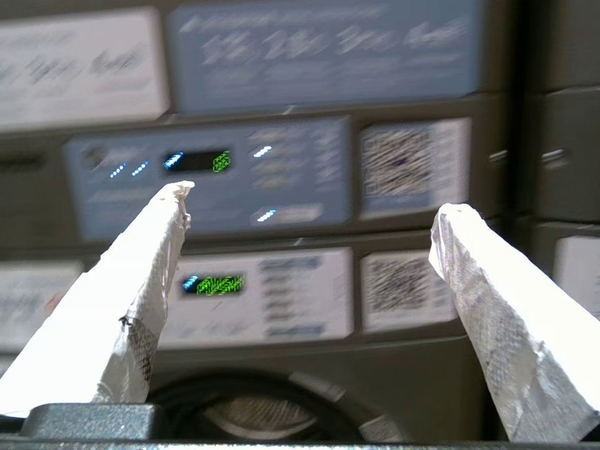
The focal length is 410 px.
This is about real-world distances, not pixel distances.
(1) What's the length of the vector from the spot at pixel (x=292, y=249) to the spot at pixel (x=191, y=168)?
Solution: ~14.6 cm
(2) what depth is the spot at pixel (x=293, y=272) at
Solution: ~48.1 cm
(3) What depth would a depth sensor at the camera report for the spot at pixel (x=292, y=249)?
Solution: ~47.4 cm
